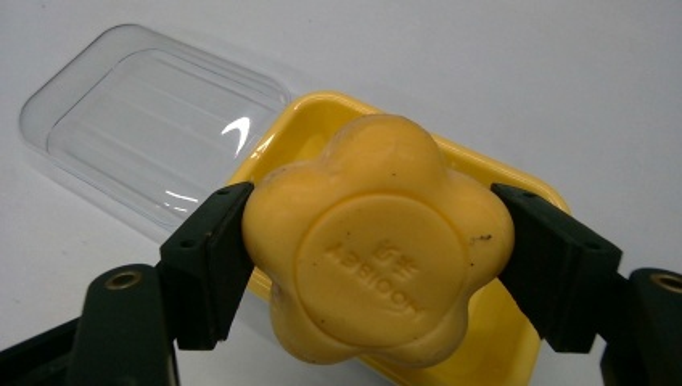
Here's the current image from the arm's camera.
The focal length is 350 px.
Prompt: Hit the yellow dish at x=493, y=357 sideways toward the nearest side edge of the frame. Which way is that, left or right?
Response: right

Prompt: To drag the yellow dish at x=493, y=357 away from the centre of the photo, which way should it be pulled, right or left?
Response: right

